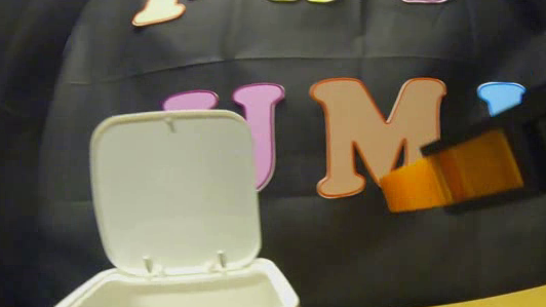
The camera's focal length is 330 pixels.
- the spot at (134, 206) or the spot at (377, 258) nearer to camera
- The spot at (134, 206)
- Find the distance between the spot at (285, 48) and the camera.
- 74.6 cm
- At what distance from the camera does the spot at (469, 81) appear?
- 66.7 cm
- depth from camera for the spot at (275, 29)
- 76.4 cm
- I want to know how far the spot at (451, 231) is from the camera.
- 65.3 cm
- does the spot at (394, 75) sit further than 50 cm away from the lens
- Yes
